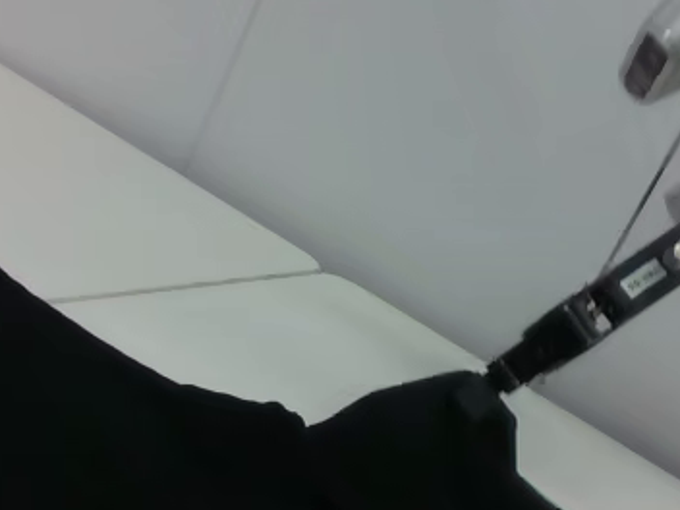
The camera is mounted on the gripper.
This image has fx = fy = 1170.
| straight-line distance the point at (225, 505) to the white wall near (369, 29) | 528 millimeters |
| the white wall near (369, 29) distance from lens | 946 millimeters |
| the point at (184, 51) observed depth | 1015 millimeters |
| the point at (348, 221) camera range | 969 millimeters |
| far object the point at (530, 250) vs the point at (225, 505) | The point at (530, 250) |
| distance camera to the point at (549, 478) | 745 millimeters |
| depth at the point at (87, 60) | 1054 millimeters |
